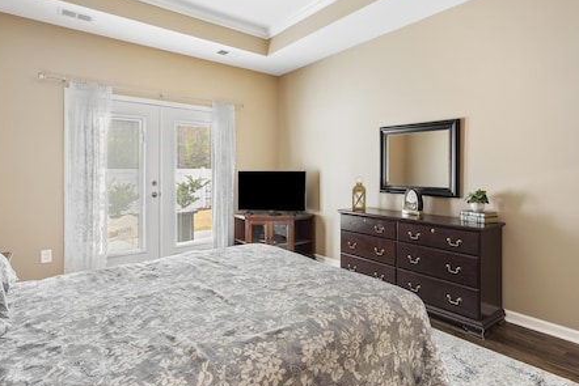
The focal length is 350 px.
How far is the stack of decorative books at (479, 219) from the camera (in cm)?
287.5
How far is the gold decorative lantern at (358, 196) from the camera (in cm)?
394.1
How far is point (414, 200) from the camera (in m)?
3.367
